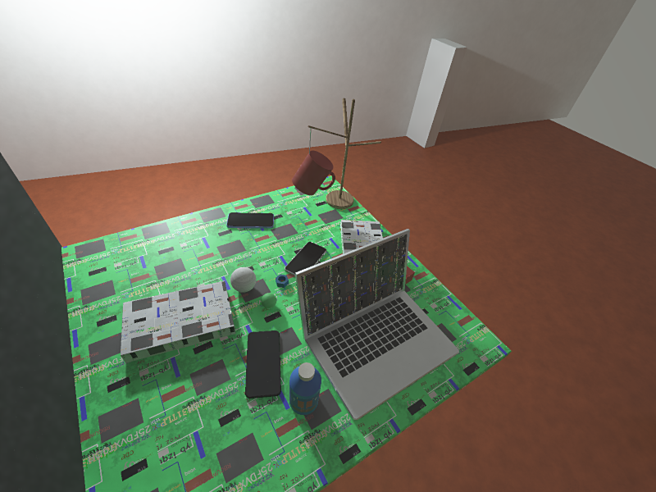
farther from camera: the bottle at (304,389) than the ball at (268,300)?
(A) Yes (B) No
(B)

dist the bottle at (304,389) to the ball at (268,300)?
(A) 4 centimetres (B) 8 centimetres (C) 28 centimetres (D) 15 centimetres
(C)

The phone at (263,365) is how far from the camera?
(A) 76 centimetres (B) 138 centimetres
(A)

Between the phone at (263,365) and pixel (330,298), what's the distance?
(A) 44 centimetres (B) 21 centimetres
(B)

